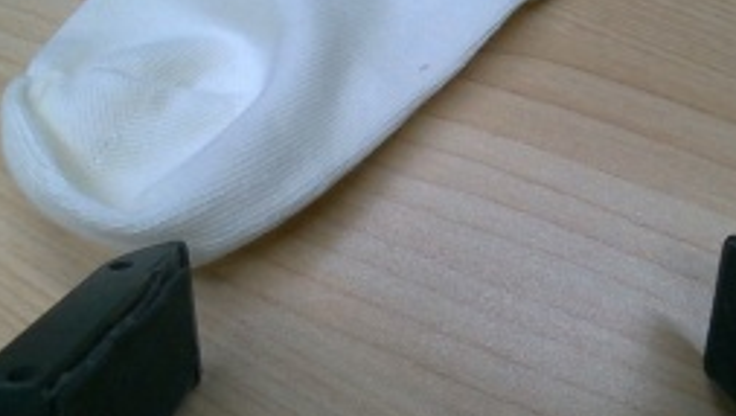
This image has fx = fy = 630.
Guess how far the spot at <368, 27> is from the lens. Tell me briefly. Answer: Close to 129 millimetres.
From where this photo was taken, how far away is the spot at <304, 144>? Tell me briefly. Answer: The spot at <304, 144> sits about 111 millimetres away.
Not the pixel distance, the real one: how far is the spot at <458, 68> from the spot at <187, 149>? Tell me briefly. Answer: Roughly 54 millimetres in a straight line.
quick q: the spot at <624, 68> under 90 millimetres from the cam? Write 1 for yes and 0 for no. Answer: 0
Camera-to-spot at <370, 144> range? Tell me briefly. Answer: Roughly 115 millimetres.
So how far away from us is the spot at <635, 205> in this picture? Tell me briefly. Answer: Around 113 millimetres.
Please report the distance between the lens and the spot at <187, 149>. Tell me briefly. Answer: It's about 116 millimetres away.
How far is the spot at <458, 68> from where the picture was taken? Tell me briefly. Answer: Roughly 125 millimetres from the viewpoint.
